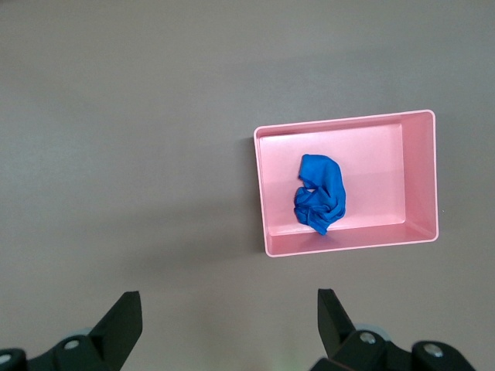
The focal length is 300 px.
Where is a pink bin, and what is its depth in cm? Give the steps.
Position in the image: (384, 152)
Edge pixels: (260, 192), (435, 174)
Size in the image = sqrt((435 - 260)^2 + (192 - 174)^2) = 176 px
True size ≈ 33.6 cm
Distance from the camera = focal length * true size / size in the image = 300 * 33.6 / 176 = 57.3 cm
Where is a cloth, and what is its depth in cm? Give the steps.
Position in the image: (320, 200)
Edge pixels: (318, 232), (323, 155)
Size in the image = sqrt((323 - 318)^2 + (232 - 155)^2) = 77 px
True size ≈ 16.0 cm
Distance from the camera = focal length * true size / size in the image = 300 * 16.0 / 77 = 62.3 cm
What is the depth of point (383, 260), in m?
0.656
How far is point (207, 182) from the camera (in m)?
0.642
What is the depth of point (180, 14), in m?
0.597
